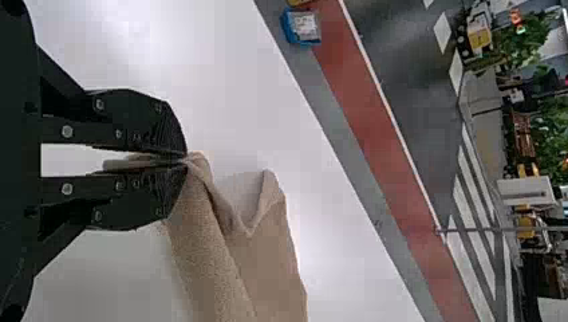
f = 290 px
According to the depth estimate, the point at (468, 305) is 372 cm from the camera.
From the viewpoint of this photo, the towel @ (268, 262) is 39 cm away.
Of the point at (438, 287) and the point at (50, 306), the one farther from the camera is the point at (438, 287).
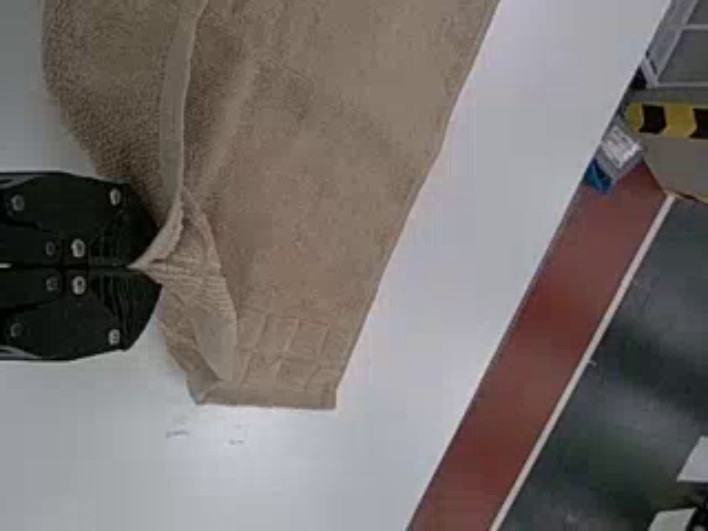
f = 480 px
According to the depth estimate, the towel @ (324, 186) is 32 cm from the camera.
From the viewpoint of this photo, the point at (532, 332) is 230 cm away.
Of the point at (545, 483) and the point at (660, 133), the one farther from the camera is the point at (545, 483).
